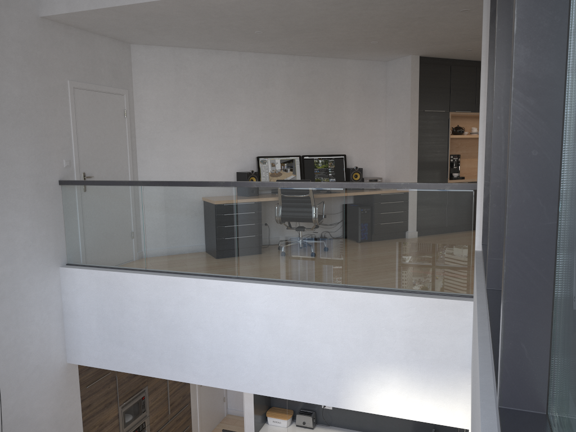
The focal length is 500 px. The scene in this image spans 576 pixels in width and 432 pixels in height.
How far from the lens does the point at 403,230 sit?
4.03 meters

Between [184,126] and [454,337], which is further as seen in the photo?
[184,126]

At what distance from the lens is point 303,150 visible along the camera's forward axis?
734 centimetres

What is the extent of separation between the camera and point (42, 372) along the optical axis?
5036 millimetres

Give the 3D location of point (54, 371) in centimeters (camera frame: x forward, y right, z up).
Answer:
(518, -243, -162)

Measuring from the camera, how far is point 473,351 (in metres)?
3.12

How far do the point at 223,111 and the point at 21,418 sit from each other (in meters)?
4.25

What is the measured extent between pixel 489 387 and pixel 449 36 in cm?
538

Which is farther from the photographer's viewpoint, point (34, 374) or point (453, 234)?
point (34, 374)

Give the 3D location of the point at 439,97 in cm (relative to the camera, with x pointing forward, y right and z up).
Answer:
(753, 228, 180)

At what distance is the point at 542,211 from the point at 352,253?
2933 millimetres

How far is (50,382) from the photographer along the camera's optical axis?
5135 millimetres

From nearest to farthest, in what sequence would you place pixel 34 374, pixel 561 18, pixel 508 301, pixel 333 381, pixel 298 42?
1. pixel 561 18
2. pixel 508 301
3. pixel 333 381
4. pixel 34 374
5. pixel 298 42

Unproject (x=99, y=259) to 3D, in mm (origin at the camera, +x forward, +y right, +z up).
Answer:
(5136, -1937, -449)

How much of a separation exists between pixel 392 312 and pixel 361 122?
14.1 feet

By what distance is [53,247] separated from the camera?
16.8 ft

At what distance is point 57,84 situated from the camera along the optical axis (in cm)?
511

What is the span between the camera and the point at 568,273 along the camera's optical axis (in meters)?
1.14

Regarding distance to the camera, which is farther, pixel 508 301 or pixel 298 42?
pixel 298 42

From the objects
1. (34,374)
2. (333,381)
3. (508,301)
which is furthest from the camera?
(34,374)

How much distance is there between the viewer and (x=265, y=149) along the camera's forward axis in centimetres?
708

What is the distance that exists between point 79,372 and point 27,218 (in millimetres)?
1851

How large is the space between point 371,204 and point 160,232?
6.81 ft
